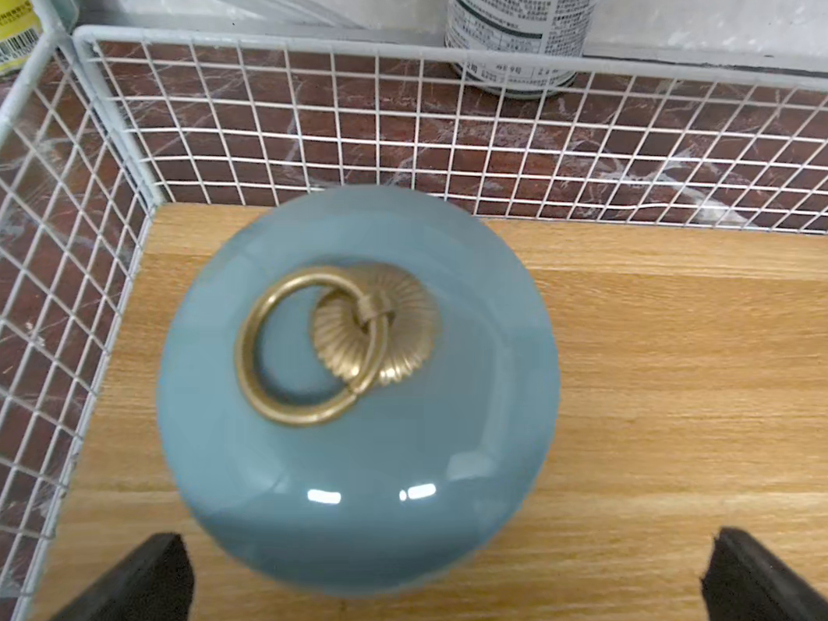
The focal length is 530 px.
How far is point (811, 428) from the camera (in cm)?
18.4
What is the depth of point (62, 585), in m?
0.141
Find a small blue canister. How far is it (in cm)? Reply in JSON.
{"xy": [358, 382], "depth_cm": 8.3}
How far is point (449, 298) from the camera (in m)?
0.096
